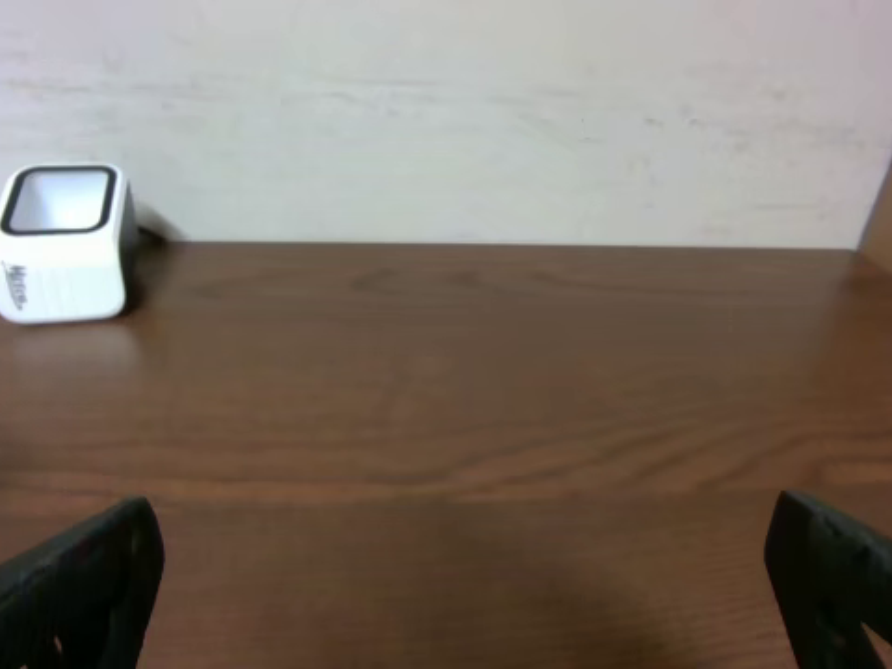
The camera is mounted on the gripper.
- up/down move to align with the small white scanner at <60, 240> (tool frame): down 4.6 centimeters
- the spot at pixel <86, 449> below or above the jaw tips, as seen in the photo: above
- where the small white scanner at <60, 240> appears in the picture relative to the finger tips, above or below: above
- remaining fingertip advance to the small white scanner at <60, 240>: 33.9 centimeters
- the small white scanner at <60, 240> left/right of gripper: left
